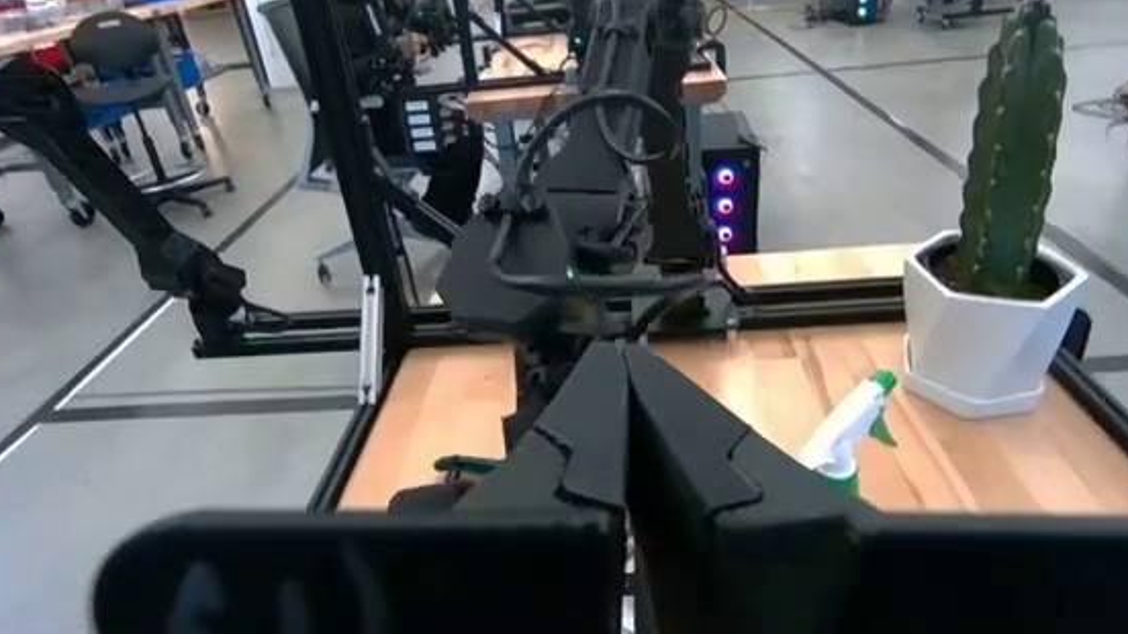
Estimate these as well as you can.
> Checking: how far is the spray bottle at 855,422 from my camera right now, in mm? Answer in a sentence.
Along the camera's viewing axis, the spray bottle at 855,422 is 431mm out.
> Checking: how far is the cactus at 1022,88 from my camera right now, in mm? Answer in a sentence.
Along the camera's viewing axis, the cactus at 1022,88 is 518mm out.
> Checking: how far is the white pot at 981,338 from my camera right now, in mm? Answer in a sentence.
Along the camera's viewing axis, the white pot at 981,338 is 584mm out.
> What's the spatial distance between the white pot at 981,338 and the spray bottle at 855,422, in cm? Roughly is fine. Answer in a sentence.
A straight line from the white pot at 981,338 to the spray bottle at 855,422 would be 24cm long.
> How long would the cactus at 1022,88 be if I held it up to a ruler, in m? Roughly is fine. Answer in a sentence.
The real-world length of the cactus at 1022,88 comes to approximately 0.25m.
